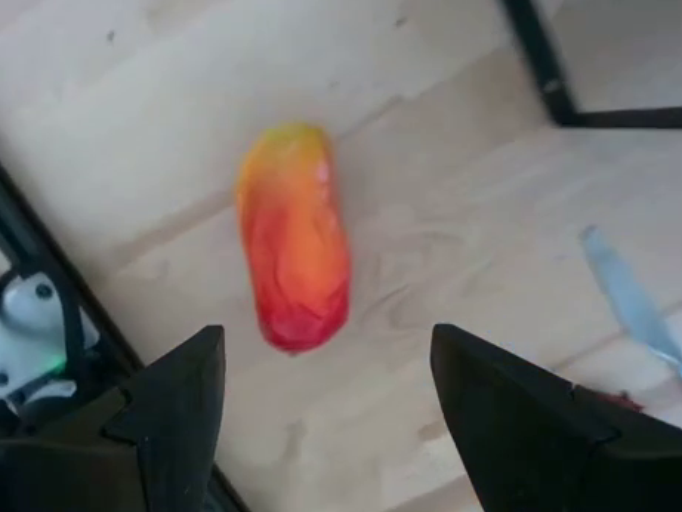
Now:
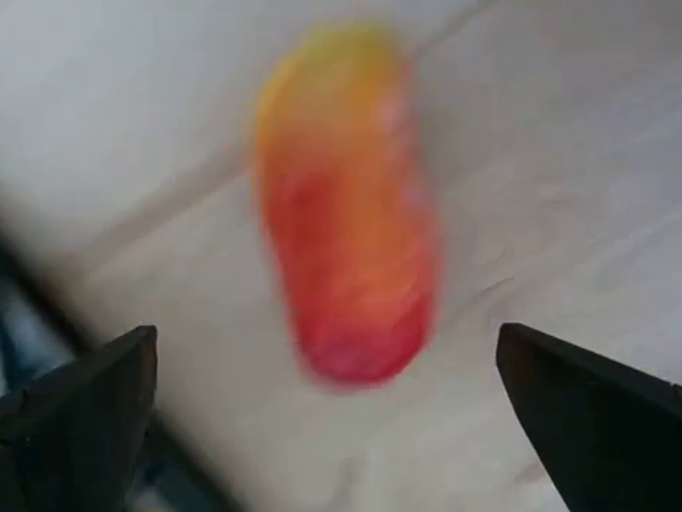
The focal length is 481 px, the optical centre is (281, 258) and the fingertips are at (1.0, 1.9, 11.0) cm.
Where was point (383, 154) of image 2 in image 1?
[317, 199]
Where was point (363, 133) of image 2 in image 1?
[304, 186]
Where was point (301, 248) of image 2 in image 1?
[264, 258]
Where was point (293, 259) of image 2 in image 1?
[259, 265]
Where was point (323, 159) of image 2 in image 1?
[280, 200]
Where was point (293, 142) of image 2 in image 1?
[262, 189]
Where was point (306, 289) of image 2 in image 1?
[267, 286]
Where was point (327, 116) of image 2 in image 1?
[283, 174]
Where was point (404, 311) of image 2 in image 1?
[330, 304]
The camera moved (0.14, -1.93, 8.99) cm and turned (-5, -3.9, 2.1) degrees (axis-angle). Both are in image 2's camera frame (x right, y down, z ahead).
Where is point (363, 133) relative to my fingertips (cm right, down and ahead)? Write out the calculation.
In image 1: (304, 186)
Lens distortion: small
With the camera's turn undone = (304, 186) rotated by (5, 3.9, -2.1) degrees = (334, 140)
Parallax in x = 334 - 363 = -29 px
Pixels from centre = 334 - 281 = 53 px
Depth = (focal length * move right - pixels from centre * move ahead) / parallax = (481 * 0.14 - 53 * 8.99) / (-29) = (67.34 - 476.47) / (-29) = -409.13 / (-29) = 14.1 cm
Right of the camera = (x - centre x) * depth / focal length = (363 - 281) * 14.1 / 481 = 2.4 cm
Down from the camera = (y - centre y) * depth / focal length = (133 - 258) * 14.1 / 481 = -3.7 cm
From the fingertips = (right, down, depth) - fingertips = (2.4, -3.7, 14.1) - (1.0, 1.9, 11.0) = (1.4, -5.6, 3.1) cm
Between the fingers? no
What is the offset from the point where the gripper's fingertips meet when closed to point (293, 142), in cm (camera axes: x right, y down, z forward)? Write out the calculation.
In image 1: (262, 189)
Lens distortion: small
With the camera's turn undone = (262, 189) rotated by (5, 3.9, -2.1) degrees = (291, 146)
Parallax in y = 146 - 142 = 4 px, too small to triangulate
Depth: about 13.8 cm
Right of the camera = (x - centre x) * depth / focal length = (293 - 281) * 13.8 / 481 = 0.3 cm
Down from the camera = (y - centre y) * depth / focal length = (142 - 258) * 13.8 / 481 = -3.3 cm
From the fingertips = (right, down, depth) - fingertips = (0.3, -3.3, 13.8) - (1.0, 1.9, 11.0) = (-0.7, -5.2, 2.8) cm
Between the fingers? no
